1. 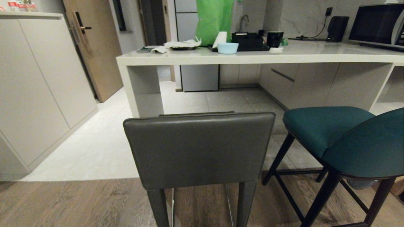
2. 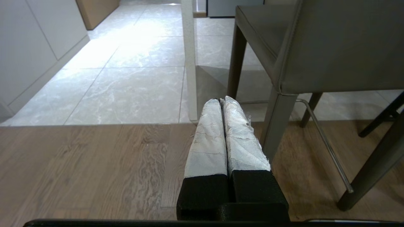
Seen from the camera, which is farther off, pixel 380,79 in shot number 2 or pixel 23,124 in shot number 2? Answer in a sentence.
Of pixel 380,79 in shot number 2 and pixel 23,124 in shot number 2, the one with the larger depth is pixel 23,124 in shot number 2.
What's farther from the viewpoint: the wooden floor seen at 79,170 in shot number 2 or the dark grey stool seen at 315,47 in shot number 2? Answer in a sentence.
Of the wooden floor seen at 79,170 in shot number 2 and the dark grey stool seen at 315,47 in shot number 2, the more distant from the viewpoint is the wooden floor.
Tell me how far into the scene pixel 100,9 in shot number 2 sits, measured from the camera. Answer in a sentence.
From where the picture was taken, pixel 100,9 in shot number 2 is about 235.0 centimeters away.
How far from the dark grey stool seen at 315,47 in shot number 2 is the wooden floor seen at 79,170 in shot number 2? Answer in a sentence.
From the wooden floor seen at 79,170 in shot number 2 to the dark grey stool seen at 315,47 in shot number 2 it is 99.5 centimeters.
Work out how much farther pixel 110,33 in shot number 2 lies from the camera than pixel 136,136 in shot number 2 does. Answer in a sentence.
The depth of pixel 110,33 in shot number 2 exceeds that of pixel 136,136 in shot number 2 by 106.5 centimeters.
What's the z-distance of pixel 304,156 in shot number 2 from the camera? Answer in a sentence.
Judging by eye, pixel 304,156 in shot number 2 is 94.6 centimeters from the camera.
